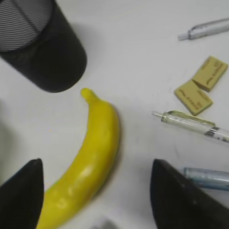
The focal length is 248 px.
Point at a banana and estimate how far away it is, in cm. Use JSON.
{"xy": [90, 160], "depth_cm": 24.7}
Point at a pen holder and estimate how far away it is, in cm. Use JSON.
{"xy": [37, 46], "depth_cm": 23.3}
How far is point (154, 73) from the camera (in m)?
0.29
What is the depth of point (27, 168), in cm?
10.5
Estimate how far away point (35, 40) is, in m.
0.23
